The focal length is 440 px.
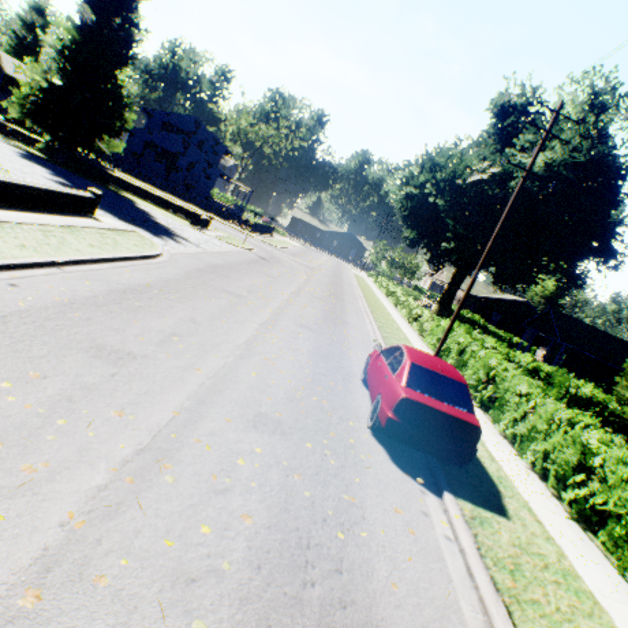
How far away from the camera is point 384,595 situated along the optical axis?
15.2 feet

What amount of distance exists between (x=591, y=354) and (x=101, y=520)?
34.2 metres

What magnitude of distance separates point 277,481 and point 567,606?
4.07 metres

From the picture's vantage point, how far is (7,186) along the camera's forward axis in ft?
40.8

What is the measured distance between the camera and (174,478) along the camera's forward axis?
16.3 feet

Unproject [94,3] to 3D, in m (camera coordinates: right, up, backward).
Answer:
(-13.26, 18.98, -26.60)

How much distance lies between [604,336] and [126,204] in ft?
119

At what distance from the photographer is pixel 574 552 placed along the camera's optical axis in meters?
7.24

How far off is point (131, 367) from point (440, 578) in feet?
16.9

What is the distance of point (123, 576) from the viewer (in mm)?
3654

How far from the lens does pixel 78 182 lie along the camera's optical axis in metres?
24.7

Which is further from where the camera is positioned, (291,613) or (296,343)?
(296,343)

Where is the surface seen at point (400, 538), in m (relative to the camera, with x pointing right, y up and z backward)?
(1.14, -2.88, -5.73)

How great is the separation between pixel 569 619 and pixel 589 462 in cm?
440

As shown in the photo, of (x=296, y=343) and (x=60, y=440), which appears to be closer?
(x=60, y=440)

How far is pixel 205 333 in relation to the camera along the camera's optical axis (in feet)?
32.6

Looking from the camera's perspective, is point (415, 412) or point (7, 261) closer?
point (415, 412)

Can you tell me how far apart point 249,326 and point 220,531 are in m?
7.74

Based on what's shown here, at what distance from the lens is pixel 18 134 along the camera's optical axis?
30.7m

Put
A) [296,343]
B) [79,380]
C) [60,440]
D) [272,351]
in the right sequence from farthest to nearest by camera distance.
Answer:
[296,343], [272,351], [79,380], [60,440]

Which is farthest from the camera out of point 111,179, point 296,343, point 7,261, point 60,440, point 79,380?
point 111,179

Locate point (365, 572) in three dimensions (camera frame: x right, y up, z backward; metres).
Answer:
(0.57, -2.78, -4.85)

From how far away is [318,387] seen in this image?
32.2ft
